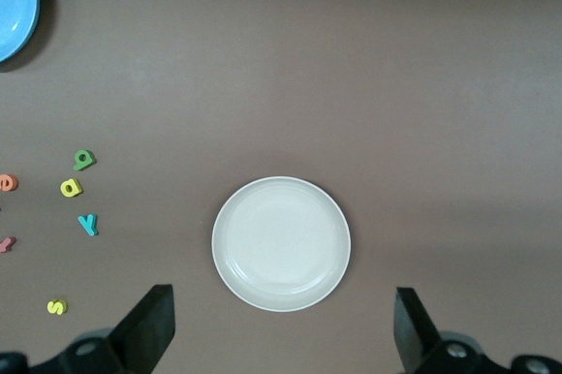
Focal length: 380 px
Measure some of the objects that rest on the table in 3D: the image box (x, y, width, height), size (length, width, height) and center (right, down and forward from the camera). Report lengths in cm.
white plate: [212, 176, 139, 136], [19.4, 19.3, 1.7], [0.1, 8.3, 55.8] cm

